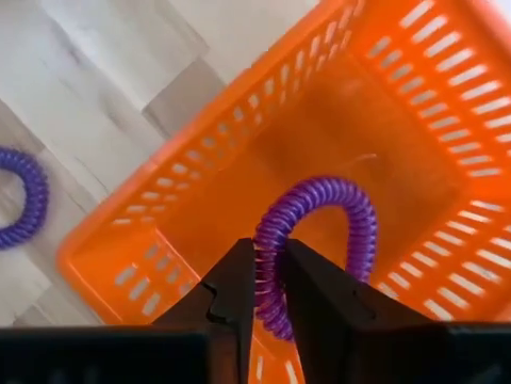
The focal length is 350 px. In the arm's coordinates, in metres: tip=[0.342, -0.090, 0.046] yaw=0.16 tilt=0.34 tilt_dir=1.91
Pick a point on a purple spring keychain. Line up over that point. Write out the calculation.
Purple spring keychain: pixel (314, 228)
Where the gripper would land: (273, 251)
Error right in the picture ≈ 0.021 m
Error up in the picture ≈ 0.001 m
Picture right, in the arm's axes = (cos(yaw), sin(yaw)) = (cos(0.16), sin(0.16)) = (0.987, 0.159)
Picture up, in the arm's axes = (-sin(yaw), cos(yaw)) = (-0.159, 0.987)
Move = error right × picture right + error up × picture up = 0.021 × (0.987, 0.159) + 0.001 × (-0.159, 0.987) = (0.021, 0.004) m
New position = tip + move = (0.342, -0.090) + (0.021, 0.004) = (0.363, -0.086) m
Length of the move = √(0.021² + 0.004²) = 0.021 m
Lined up already (within 0.02 m)? 0.021 ≥ 0.02, so no
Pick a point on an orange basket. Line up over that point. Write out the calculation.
Orange basket: pixel (394, 118)
Where the gripper would land: (273, 251)
Error right in the picture ≈ 0.058 m
Error up in the picture ≈ 0.051 m
Picture right, in the arm's axes = (cos(yaw), sin(yaw)) = (cos(0.16), sin(0.16)) = (0.987, 0.159)
Picture up, in the arm's axes = (-sin(yaw), cos(yaw)) = (-0.159, 0.987)
Move = error right × picture right + error up × picture up = 0.058 × (0.987, 0.159) + 0.051 × (-0.159, 0.987) = (0.049, 0.060) m
New position = tip + move = (0.342, -0.090) + (0.049, 0.060) = (0.391, -0.030) m
Length of the move = √(0.049² + 0.060²) = 0.077 m
Lined up already (within 0.02 m)? 0.077 ≥ 0.02, so no
